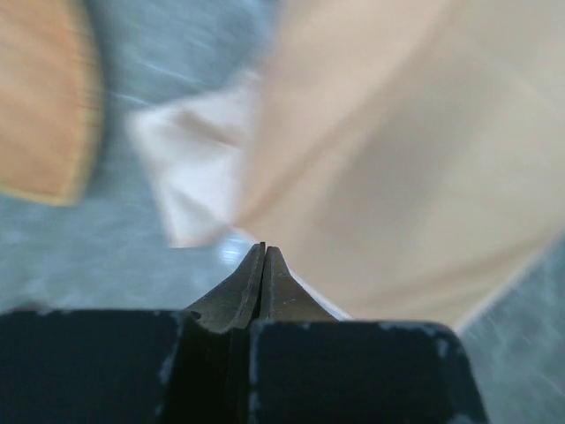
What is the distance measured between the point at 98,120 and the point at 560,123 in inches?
15.77

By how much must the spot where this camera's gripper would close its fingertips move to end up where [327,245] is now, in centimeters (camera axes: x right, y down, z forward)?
(4.8, 1.0, 16.0)

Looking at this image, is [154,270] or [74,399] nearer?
[74,399]

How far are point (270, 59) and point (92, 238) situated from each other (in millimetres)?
240

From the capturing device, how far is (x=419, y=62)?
11.17 inches

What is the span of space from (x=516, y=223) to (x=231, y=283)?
0.926ft

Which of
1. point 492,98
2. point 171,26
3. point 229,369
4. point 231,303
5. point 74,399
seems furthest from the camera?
point 171,26

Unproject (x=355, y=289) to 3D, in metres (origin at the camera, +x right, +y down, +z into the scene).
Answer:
(0.066, 0.067, 0.310)

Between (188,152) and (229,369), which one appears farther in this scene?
(188,152)

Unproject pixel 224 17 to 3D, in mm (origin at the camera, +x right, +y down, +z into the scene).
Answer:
(-50, -173, 300)

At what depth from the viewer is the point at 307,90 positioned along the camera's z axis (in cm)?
29.8

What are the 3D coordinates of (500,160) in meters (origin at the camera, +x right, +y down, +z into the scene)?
(0.182, -0.045, 0.283)

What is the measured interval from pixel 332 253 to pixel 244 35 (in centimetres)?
20.6

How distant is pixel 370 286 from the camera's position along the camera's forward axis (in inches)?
12.15

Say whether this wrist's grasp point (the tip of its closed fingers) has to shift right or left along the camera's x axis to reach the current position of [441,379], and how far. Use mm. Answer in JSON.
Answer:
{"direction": "right", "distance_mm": 20}

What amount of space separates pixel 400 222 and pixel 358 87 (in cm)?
12.1

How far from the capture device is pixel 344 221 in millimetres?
305

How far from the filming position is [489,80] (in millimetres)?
278

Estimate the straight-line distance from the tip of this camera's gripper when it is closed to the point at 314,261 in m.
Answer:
0.17

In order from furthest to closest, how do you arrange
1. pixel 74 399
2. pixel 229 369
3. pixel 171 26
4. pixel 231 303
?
pixel 171 26 → pixel 231 303 → pixel 229 369 → pixel 74 399

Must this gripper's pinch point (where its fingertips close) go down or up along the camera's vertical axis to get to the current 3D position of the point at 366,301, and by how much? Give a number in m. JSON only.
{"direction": "down", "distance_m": 0.061}

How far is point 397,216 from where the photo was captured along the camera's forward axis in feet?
0.98

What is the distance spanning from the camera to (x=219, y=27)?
30.2 centimetres

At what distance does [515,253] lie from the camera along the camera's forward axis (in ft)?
0.95

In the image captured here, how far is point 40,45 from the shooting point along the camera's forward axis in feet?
1.02

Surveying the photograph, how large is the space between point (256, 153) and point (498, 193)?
8.20 inches

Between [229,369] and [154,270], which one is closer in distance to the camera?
[229,369]
